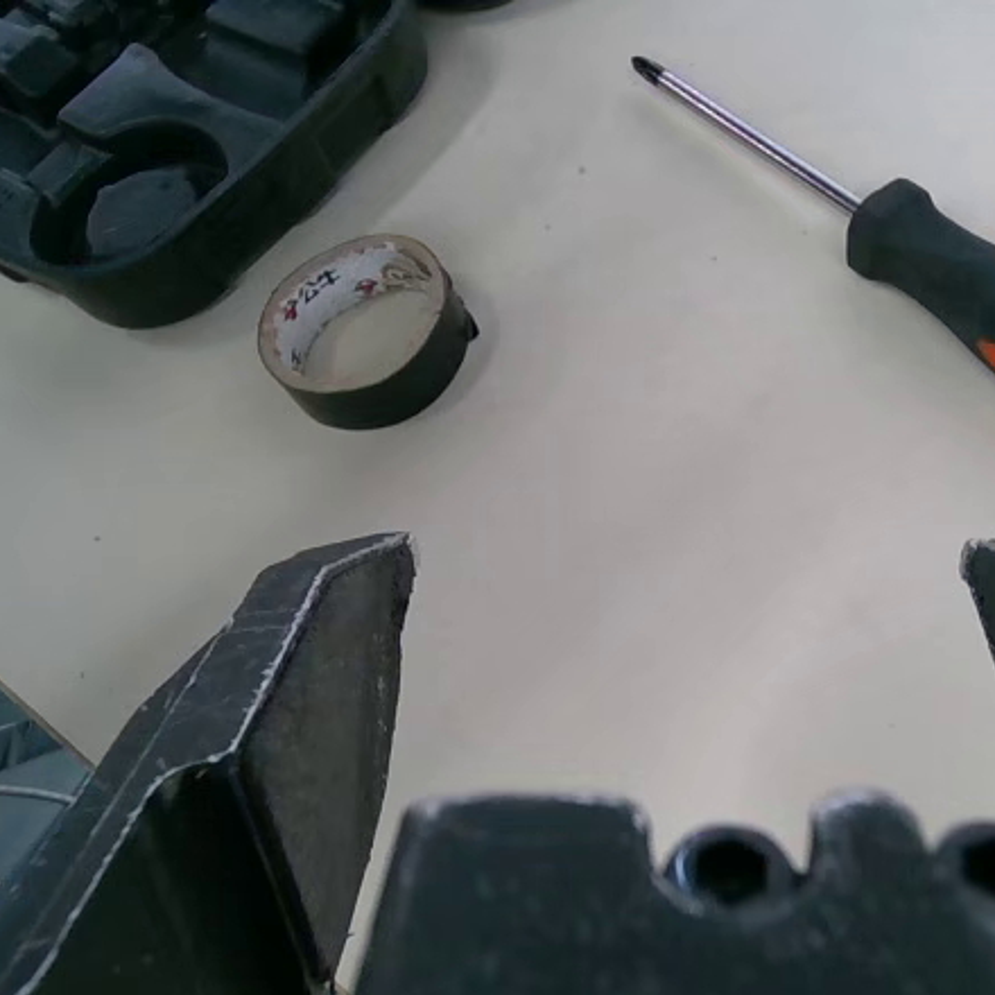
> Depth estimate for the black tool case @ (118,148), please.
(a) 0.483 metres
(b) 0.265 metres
b
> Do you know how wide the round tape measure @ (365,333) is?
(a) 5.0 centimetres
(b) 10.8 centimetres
a
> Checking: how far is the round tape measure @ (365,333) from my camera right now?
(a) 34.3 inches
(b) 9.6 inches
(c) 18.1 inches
b
